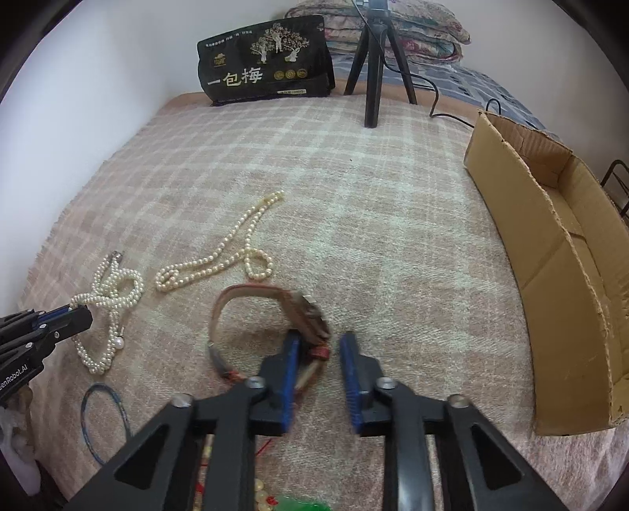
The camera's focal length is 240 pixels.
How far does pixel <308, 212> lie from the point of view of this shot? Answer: 6.8 inches
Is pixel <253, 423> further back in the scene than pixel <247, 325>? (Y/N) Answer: N
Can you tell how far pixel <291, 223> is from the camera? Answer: 6.6 inches
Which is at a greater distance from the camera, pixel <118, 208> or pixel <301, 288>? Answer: pixel <118, 208>
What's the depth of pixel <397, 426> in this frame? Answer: 2.2 inches
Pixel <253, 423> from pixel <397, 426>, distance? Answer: 1.7 inches
